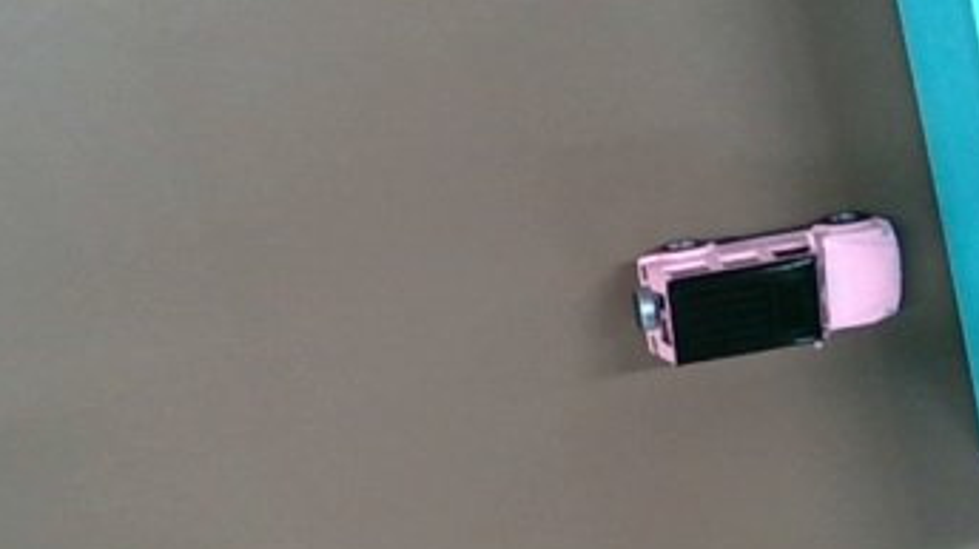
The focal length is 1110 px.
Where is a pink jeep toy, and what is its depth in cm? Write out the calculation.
Location: (752, 291)
Endpoints: (635, 310), (896, 267)
Apparent span = √((896 − 635)² + (310 − 267)²) = 265 px
Actual span ≈ 12.7 cm
Distance = focal length × actual span ÷ apparent span = 1110 × 12.7 ÷ 265 = 53.2 cm
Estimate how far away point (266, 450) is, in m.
0.575
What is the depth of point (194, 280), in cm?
54.8
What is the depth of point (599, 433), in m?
0.580
